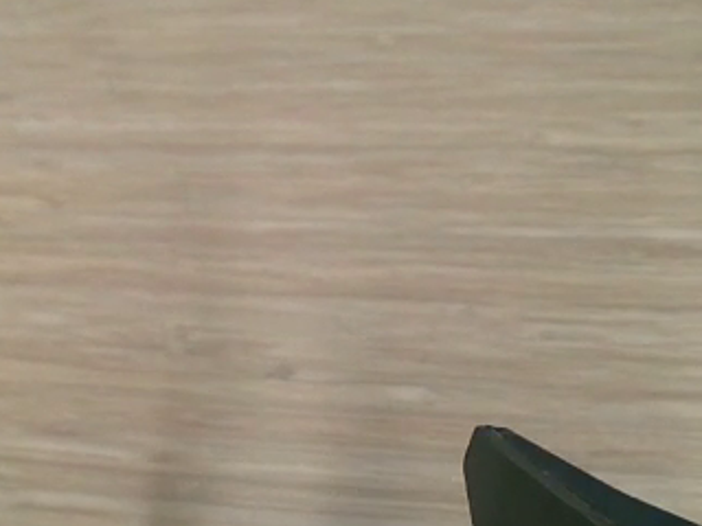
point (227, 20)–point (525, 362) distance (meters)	0.16
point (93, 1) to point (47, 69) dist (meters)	0.03
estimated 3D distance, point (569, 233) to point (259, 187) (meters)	0.10
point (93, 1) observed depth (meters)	0.33
